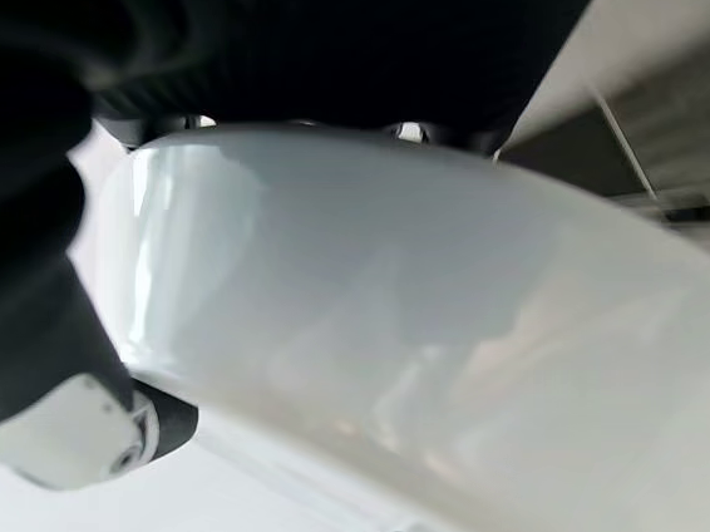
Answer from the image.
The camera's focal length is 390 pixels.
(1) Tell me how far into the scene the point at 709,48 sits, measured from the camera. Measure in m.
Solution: ~0.158m
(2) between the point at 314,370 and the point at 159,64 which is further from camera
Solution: the point at 314,370
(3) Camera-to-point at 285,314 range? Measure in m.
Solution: ~0.073m
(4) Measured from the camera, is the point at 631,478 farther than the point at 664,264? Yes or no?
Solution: yes
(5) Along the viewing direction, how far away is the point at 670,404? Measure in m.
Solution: ~0.069m
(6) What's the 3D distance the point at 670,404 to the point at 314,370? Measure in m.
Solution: ~0.065m
